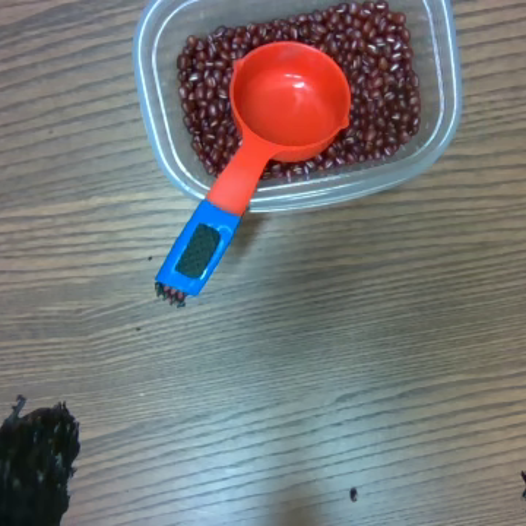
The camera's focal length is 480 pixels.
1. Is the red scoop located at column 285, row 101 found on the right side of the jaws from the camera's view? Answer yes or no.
no
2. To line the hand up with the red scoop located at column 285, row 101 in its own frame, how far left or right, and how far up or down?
left by 1.6 centimetres, up by 4.2 centimetres
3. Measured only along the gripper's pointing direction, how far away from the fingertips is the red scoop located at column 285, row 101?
~20.8 centimetres
